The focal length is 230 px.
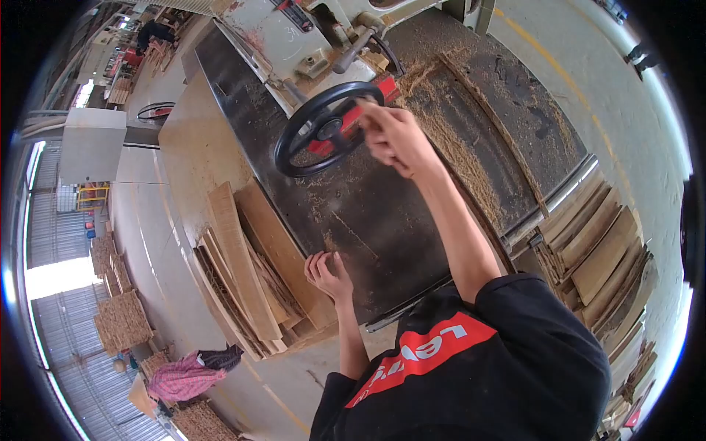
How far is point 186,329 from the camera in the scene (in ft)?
7.616

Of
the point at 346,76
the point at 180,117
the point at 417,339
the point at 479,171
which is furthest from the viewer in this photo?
the point at 180,117

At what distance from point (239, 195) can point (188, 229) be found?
41.7cm

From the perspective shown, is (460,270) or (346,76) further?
(346,76)

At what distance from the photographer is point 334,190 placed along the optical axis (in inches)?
23.46

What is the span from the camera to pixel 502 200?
463 millimetres

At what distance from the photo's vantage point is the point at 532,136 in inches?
16.02

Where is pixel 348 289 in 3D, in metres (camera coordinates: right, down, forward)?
(-0.011, 0.147, 0.562)

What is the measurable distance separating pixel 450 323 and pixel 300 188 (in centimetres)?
51.5

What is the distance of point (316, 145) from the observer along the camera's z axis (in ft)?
1.615

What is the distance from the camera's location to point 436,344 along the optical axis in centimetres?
25.7

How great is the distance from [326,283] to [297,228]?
0.187m

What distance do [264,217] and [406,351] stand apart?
572 millimetres

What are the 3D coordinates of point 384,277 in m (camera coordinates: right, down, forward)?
(0.084, 0.121, 0.580)

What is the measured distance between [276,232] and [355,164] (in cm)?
31.3

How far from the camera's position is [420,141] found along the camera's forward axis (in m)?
0.273

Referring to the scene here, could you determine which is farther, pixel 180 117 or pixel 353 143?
pixel 180 117

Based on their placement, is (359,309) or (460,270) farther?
(359,309)

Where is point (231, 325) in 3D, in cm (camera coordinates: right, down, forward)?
(-46.7, 36.3, 73.0)

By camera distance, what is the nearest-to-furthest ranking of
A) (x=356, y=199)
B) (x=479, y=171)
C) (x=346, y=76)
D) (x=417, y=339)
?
(x=417, y=339)
(x=346, y=76)
(x=479, y=171)
(x=356, y=199)

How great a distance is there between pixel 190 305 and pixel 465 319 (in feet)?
10.365

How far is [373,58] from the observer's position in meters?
0.452

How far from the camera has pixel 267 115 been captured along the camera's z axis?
0.626 meters
